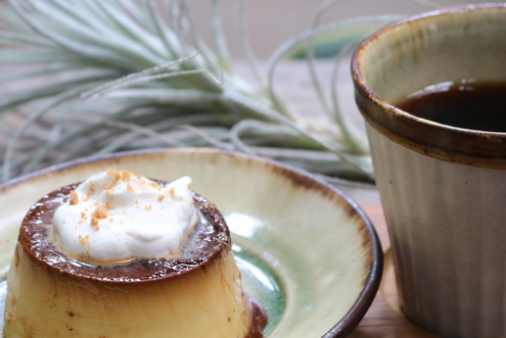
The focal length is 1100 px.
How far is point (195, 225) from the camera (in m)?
0.33
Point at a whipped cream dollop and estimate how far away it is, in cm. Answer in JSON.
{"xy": [123, 217], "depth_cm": 31.9}
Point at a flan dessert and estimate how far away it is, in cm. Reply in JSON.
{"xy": [125, 290], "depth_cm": 30.6}
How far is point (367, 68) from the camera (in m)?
0.33
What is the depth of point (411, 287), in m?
0.34
